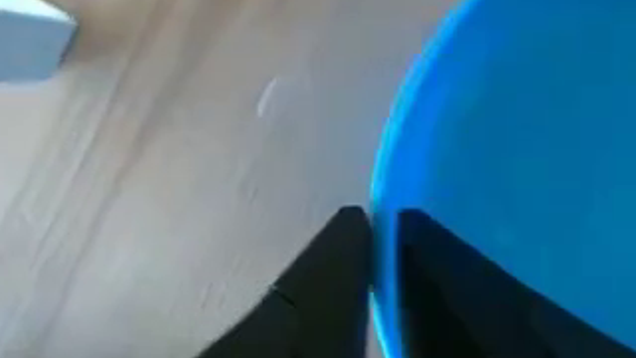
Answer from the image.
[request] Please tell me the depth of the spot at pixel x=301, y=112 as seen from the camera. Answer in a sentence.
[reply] Looking through the camera, the spot at pixel x=301, y=112 is about 6 inches away.
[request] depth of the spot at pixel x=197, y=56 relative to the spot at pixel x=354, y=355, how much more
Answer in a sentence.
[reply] Taking the spot at pixel x=354, y=355 as the reference, the spot at pixel x=197, y=56 is farther away by 3 inches.
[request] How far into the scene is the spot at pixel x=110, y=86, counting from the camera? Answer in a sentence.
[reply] In this image, the depth of the spot at pixel x=110, y=86 is roughly 6 inches.
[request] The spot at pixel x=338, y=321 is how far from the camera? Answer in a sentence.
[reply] The camera depth at the spot at pixel x=338, y=321 is 3 inches.
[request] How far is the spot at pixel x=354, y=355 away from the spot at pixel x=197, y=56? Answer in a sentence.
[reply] Measured in 3D, the distance from the spot at pixel x=354, y=355 to the spot at pixel x=197, y=56 is 4 inches.
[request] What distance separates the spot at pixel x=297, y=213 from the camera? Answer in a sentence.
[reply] The camera depth at the spot at pixel x=297, y=213 is 6 inches.
